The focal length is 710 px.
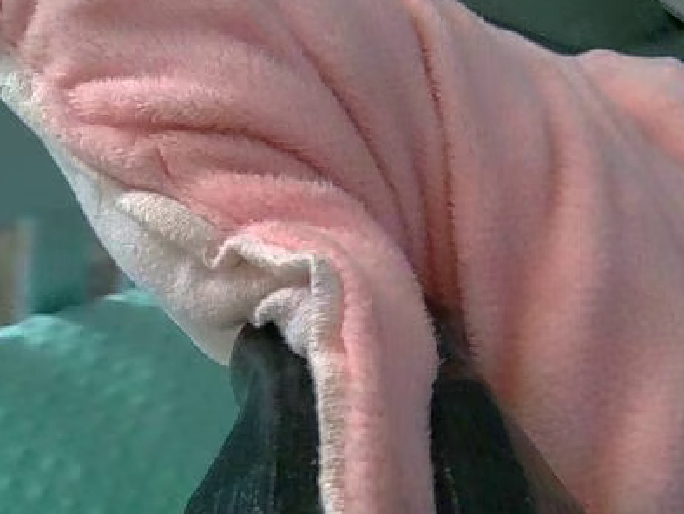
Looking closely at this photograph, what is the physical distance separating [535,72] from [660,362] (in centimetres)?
5.7

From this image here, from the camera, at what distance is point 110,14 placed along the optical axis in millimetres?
95

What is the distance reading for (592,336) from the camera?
0.310ft

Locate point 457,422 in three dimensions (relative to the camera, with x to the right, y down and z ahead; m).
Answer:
(0.011, 0.015, 0.065)

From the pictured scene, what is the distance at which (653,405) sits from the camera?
9.1 cm

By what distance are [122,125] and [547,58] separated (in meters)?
0.082

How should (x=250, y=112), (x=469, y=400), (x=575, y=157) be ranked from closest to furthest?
(x=469, y=400)
(x=250, y=112)
(x=575, y=157)

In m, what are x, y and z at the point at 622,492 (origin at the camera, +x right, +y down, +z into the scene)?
(0.034, 0.028, 0.084)

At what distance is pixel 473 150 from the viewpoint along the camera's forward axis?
107 mm

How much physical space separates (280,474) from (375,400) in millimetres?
10

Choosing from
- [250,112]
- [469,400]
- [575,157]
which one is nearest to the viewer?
[469,400]

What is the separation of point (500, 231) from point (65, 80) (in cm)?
6.4

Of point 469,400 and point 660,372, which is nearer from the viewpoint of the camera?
point 469,400

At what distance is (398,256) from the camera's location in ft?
0.273

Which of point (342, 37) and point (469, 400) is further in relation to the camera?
point (342, 37)

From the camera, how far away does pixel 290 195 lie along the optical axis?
0.085 metres

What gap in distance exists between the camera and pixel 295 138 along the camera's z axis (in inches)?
3.63

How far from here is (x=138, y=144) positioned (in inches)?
3.50

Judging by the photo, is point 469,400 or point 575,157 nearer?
point 469,400

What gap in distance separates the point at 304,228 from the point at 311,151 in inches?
0.62

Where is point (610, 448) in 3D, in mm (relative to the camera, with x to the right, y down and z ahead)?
(33, 24, 87)

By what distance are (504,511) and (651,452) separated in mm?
38

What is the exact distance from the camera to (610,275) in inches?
3.95
